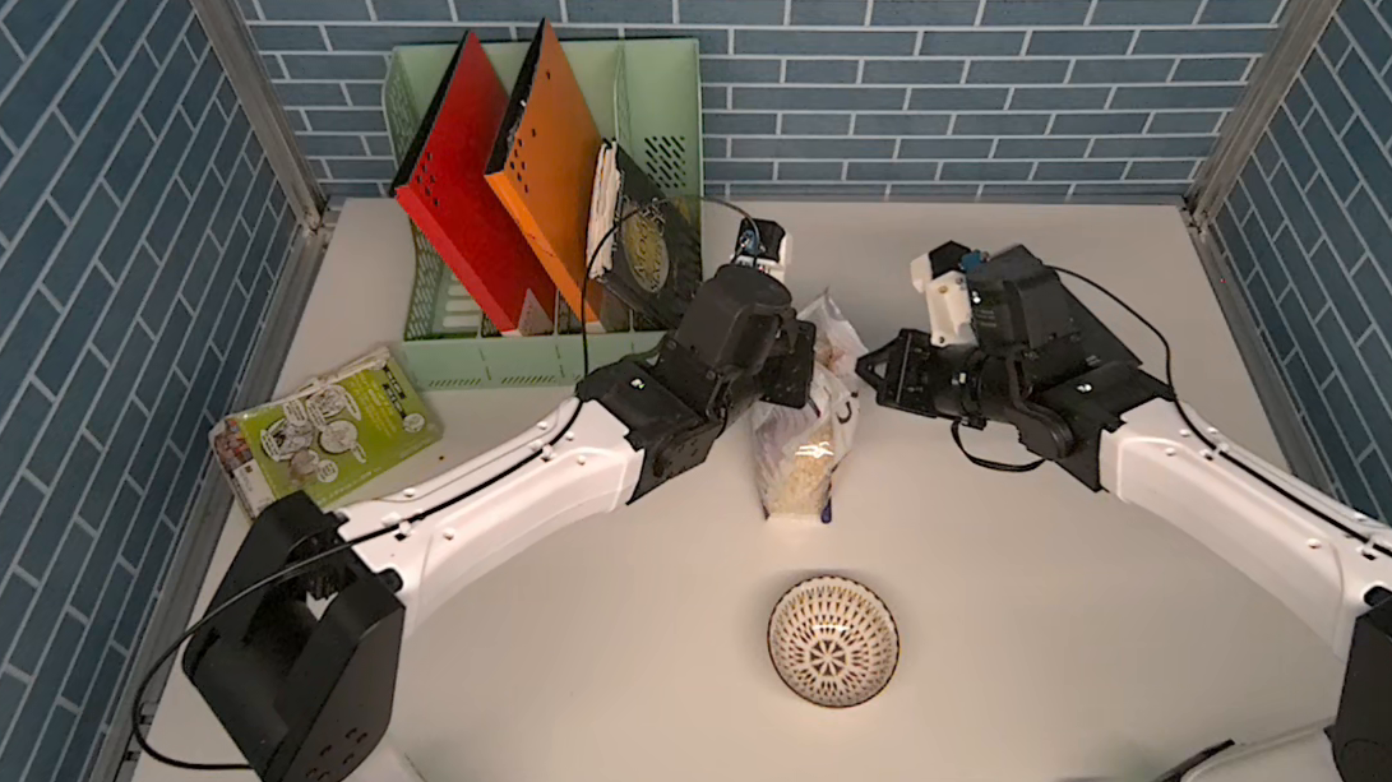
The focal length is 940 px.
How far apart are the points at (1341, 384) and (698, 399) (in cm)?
78.3
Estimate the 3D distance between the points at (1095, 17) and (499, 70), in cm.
66.8
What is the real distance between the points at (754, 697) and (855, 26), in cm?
70.7
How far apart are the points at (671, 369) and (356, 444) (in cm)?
48.7
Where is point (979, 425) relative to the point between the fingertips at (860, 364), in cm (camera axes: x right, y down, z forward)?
7.8, 3.9, -11.3
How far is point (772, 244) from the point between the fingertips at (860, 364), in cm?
19.0
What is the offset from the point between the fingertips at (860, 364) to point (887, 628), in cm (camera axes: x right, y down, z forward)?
2.0, 23.2, -2.9
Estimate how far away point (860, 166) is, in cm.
123.4
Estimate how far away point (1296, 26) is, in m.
1.049
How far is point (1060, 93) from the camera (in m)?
1.137
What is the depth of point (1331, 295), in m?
1.033
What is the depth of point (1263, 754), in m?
0.579
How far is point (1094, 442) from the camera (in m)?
0.606
